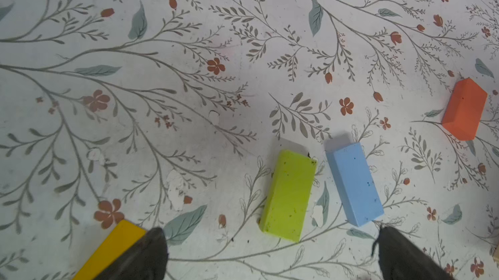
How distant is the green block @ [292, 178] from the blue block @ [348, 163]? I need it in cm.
5cm.
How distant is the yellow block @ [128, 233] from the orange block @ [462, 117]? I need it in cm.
32cm.
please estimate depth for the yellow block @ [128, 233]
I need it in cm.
15cm.
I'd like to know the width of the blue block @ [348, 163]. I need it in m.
0.03m.
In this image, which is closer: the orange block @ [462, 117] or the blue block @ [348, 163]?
The blue block.
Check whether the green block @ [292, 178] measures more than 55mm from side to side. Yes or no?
No.
